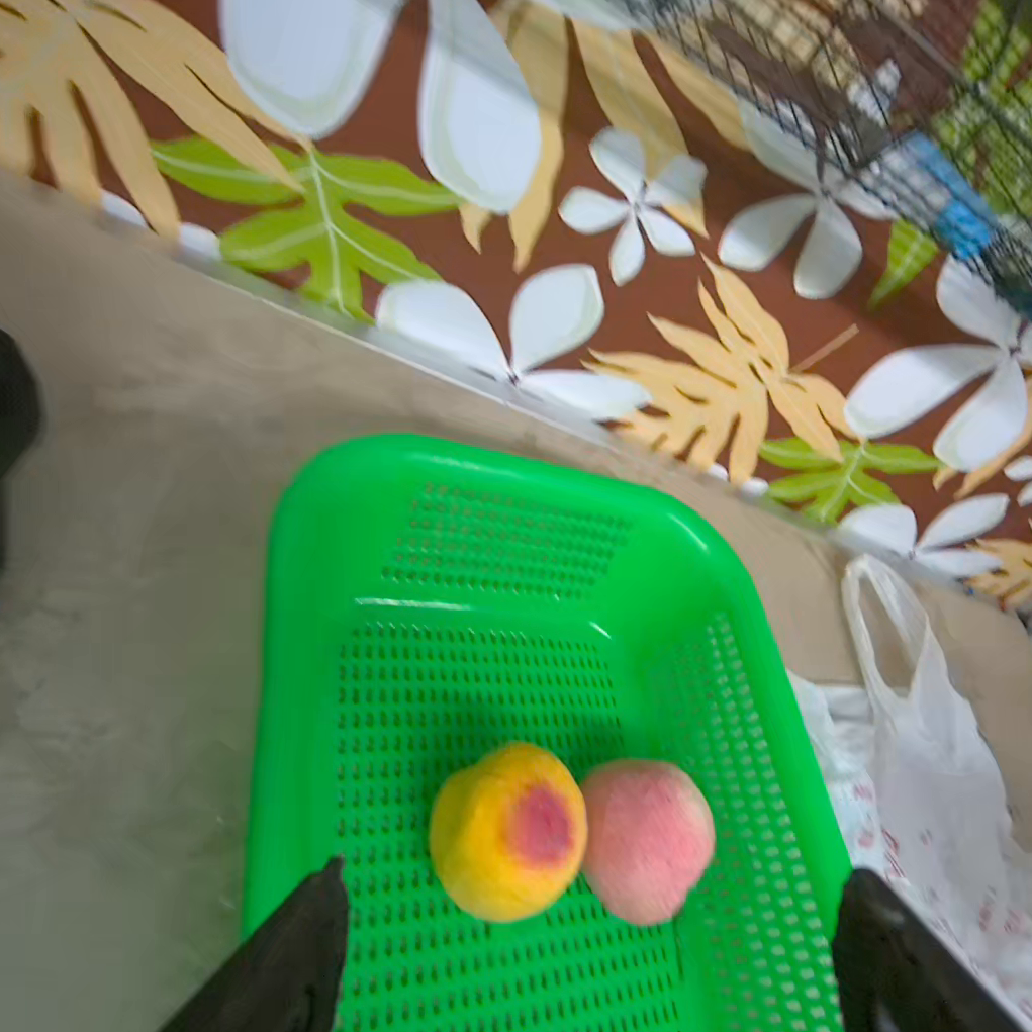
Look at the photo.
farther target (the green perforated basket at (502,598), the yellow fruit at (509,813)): the green perforated basket
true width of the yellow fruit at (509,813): 6.8 centimetres
